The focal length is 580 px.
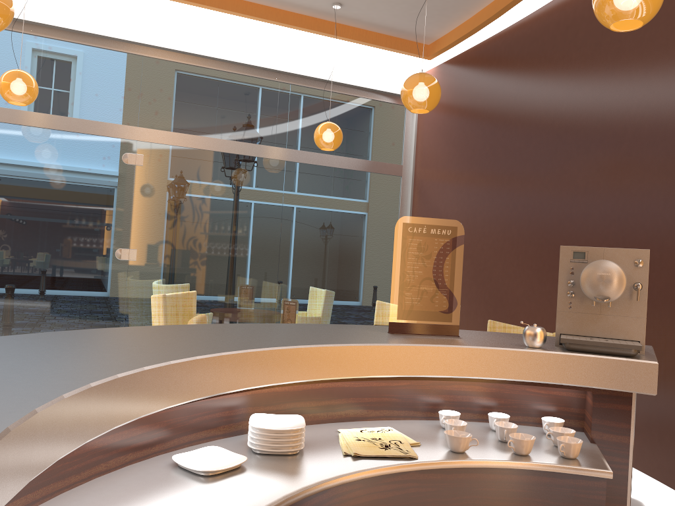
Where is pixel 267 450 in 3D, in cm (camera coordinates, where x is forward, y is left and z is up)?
(151, 18, -51)

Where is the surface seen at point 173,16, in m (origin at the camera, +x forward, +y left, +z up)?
(6.19, 1.74, 2.51)

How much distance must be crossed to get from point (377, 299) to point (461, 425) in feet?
17.9

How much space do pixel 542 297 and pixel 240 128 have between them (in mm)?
3702

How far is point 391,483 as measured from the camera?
4.98 feet

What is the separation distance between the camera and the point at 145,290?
20.3 feet

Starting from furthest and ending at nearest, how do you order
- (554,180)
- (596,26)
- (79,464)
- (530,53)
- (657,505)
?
(530,53) > (554,180) > (596,26) > (657,505) > (79,464)

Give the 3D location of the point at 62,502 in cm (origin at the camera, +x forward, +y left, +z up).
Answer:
(116, 55, -50)

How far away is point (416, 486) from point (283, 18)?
18.6 ft

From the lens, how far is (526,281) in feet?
17.3

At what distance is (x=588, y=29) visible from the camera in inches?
185

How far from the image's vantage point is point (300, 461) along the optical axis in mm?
1490

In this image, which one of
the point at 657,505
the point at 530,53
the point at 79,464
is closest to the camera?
the point at 79,464

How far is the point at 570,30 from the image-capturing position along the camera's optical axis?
493 cm

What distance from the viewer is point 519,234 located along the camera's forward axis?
5.42 metres

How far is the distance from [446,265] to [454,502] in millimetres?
806

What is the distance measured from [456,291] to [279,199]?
4.85 metres

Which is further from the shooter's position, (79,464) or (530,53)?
(530,53)

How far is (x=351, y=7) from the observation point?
19.9ft

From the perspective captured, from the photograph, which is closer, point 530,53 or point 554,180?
point 554,180

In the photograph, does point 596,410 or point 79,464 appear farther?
point 596,410

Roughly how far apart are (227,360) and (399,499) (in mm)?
593

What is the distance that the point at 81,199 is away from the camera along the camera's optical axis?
233 inches
